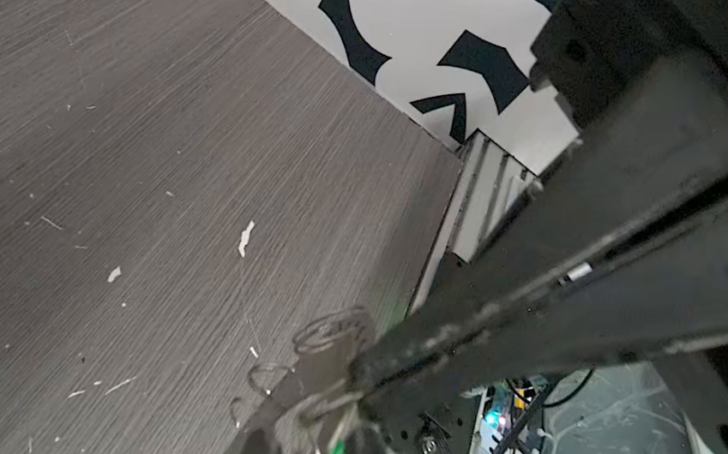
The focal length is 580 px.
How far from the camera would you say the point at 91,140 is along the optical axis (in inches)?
17.50

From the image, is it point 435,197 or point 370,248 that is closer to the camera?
point 370,248

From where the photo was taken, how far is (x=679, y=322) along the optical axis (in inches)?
3.70

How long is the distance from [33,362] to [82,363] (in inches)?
1.14

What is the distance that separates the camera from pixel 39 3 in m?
0.483

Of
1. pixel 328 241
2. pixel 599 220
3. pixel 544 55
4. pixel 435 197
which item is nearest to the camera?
pixel 599 220

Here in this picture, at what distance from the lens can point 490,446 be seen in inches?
19.76

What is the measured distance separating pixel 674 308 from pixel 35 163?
1.432 ft

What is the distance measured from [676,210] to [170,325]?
1.213 ft

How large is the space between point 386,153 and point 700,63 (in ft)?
1.760

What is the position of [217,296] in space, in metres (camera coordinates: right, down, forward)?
(-0.113, 0.047, 0.441)

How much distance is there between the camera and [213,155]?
0.505 m

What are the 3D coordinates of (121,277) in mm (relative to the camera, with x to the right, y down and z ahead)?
(-175, 32, 408)

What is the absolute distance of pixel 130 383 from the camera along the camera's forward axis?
0.379m

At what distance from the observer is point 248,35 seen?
2.008 feet

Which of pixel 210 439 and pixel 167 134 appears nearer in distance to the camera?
pixel 210 439

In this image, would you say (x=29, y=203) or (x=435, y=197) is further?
(x=435, y=197)

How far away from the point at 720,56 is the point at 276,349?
38.8 cm

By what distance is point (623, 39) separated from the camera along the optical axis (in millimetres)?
116

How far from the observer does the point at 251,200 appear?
503mm

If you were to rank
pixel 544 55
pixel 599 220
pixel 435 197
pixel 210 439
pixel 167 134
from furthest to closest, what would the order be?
pixel 435 197, pixel 167 134, pixel 210 439, pixel 544 55, pixel 599 220

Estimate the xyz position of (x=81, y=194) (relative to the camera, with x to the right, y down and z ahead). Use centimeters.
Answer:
(-21.6, -2.4, 42.0)

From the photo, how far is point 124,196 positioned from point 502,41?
450 millimetres
